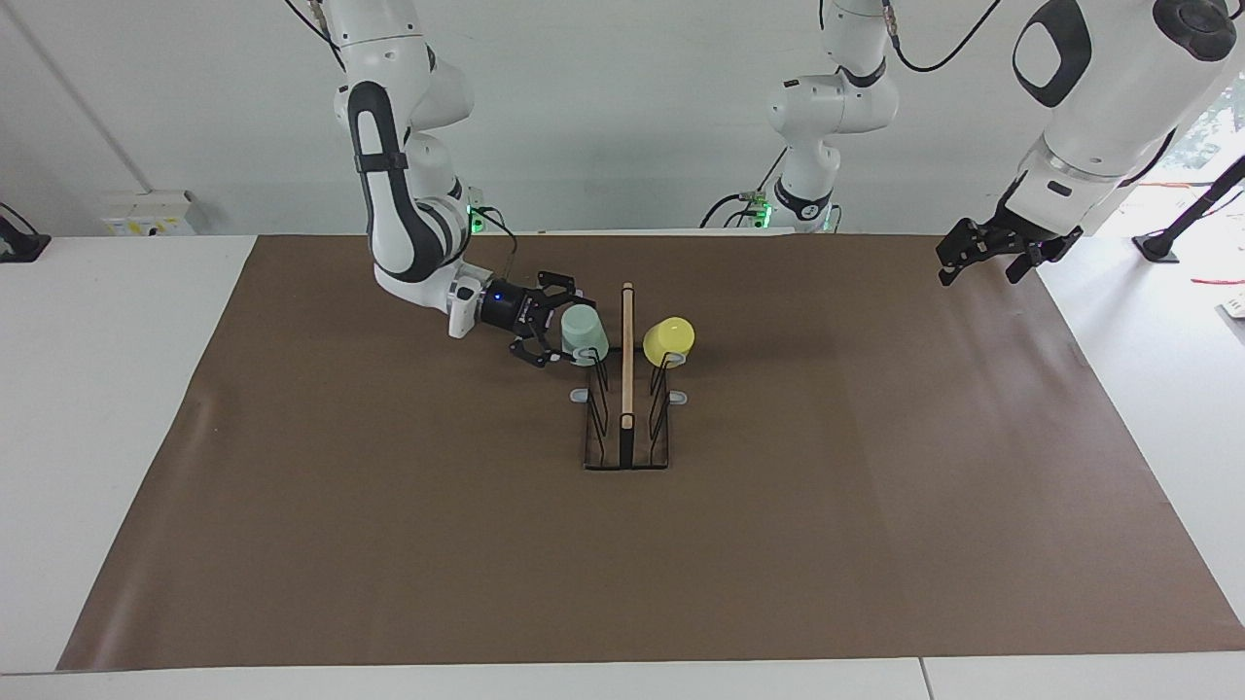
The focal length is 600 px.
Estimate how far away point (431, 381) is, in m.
1.031
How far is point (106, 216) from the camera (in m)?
1.858
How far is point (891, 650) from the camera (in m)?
0.793
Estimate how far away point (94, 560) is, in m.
0.845
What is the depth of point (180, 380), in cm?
102.2
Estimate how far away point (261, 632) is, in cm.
79.7
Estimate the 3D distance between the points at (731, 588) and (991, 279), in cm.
82.9
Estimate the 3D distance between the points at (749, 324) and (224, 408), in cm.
91.9
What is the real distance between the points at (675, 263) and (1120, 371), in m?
0.829
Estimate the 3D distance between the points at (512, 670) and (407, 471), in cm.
33.8
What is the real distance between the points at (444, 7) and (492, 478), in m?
1.182
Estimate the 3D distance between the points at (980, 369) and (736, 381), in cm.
44.3
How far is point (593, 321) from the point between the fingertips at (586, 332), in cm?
4.0
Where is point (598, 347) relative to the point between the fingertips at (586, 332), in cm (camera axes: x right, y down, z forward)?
2.1, 2.3, -2.5
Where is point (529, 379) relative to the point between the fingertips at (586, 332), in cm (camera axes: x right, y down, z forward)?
-10.4, 7.9, 8.7
